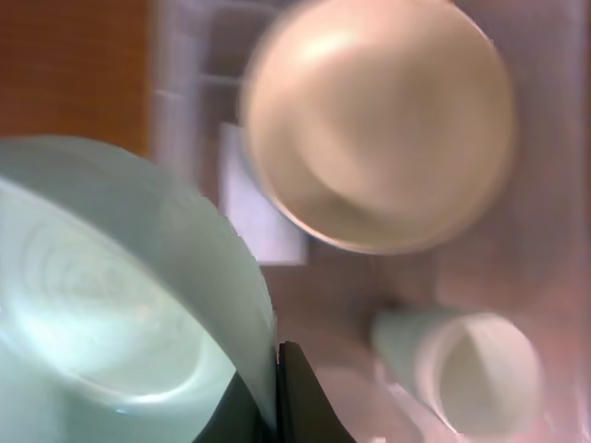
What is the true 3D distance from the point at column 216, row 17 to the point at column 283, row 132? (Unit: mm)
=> 127 mm
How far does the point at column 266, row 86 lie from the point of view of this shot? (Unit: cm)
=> 33.3 cm
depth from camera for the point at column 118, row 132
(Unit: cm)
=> 34.1 cm
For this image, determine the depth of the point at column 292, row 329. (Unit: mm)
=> 362 mm
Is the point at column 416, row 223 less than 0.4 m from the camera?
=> yes
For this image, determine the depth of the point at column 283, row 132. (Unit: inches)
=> 13.7 in
